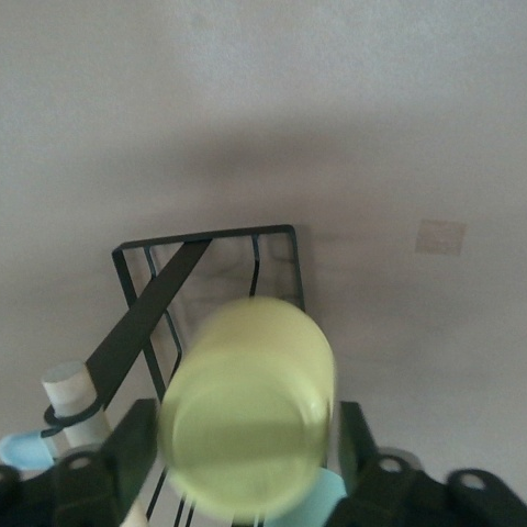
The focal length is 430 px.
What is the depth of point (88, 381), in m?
0.142
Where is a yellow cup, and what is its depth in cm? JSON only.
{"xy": [245, 416], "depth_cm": 13.4}
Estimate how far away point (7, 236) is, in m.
0.316
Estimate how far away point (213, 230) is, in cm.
29.8
